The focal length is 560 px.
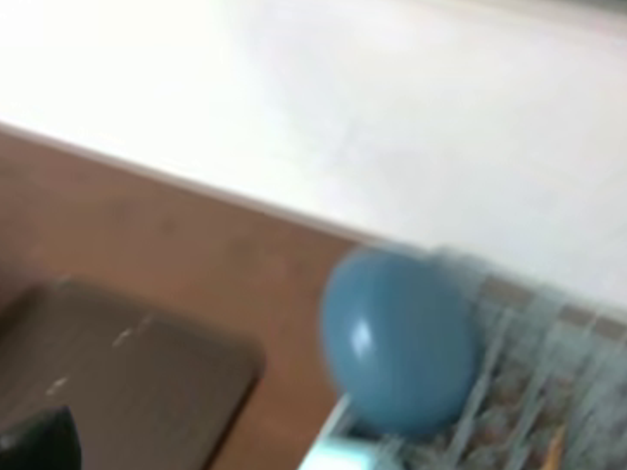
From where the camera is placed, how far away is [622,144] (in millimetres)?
596

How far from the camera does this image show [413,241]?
78.6 cm

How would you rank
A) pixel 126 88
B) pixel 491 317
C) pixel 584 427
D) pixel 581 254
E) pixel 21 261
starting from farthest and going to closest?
pixel 126 88, pixel 21 261, pixel 581 254, pixel 491 317, pixel 584 427

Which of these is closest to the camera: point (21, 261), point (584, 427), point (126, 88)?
point (584, 427)

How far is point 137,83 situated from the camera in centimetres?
82.0

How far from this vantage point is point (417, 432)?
1.658 ft

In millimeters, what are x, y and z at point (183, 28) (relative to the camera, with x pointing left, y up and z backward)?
(163, 263, -738)

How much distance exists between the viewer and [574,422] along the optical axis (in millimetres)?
538

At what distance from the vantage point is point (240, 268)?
0.773 metres

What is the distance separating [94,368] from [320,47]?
0.447m

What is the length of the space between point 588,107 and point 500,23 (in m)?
0.134

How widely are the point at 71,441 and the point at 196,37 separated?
2.345ft

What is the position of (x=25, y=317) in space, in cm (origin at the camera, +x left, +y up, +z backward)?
(33.4, -9.6, -68.6)

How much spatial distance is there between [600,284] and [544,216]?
0.125 meters

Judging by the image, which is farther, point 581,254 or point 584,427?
point 581,254

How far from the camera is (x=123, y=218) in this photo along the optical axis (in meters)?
0.840

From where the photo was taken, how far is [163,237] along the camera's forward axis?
2.674 ft

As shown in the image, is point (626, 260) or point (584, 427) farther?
point (626, 260)

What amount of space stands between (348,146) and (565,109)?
273 mm

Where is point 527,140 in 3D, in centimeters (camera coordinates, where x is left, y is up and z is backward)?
(-25.2, 11.1, -63.8)

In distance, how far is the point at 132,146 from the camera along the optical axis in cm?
89.5

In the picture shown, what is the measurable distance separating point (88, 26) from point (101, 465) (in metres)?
0.568

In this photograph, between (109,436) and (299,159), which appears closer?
(109,436)
